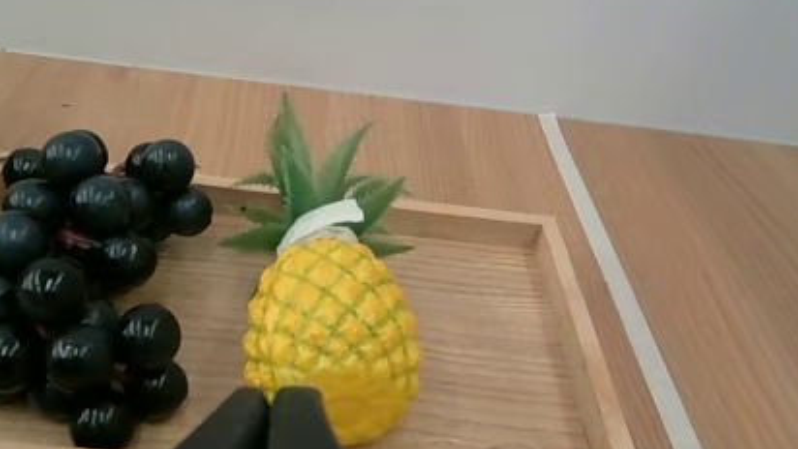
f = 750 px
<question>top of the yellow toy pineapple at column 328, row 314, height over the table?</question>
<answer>2.8 in</answer>
